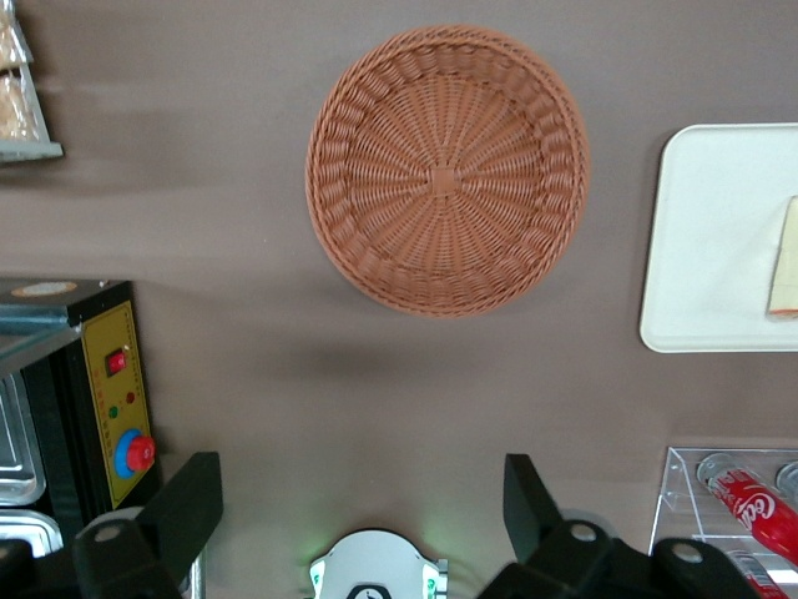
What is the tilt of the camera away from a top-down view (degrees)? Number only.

16

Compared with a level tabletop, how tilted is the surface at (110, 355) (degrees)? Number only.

88

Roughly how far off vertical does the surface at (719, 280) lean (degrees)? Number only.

90

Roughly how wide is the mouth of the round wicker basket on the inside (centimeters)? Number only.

27

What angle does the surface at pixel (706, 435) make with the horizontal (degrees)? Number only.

0

